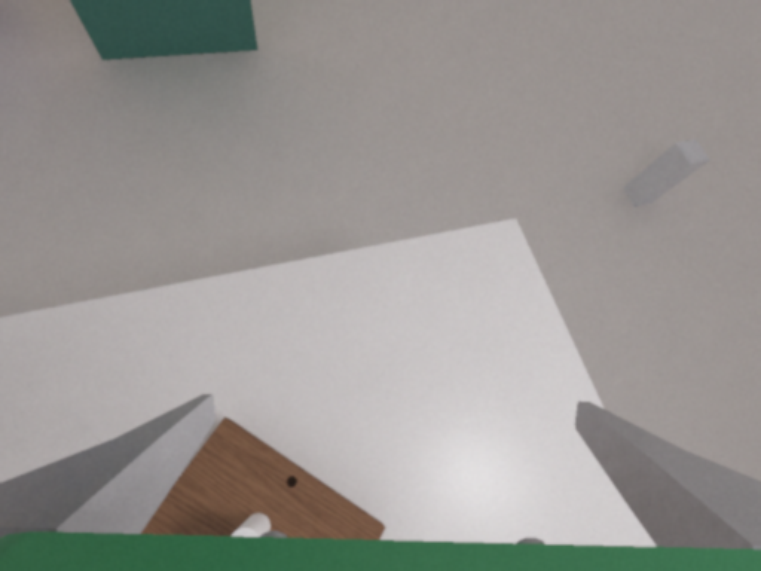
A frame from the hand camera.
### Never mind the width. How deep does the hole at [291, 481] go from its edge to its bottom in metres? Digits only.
0.011

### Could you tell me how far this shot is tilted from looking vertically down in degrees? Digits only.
24

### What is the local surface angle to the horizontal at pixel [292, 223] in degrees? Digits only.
0

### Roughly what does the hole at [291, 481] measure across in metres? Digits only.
0.008

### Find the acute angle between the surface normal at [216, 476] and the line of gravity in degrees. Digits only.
0

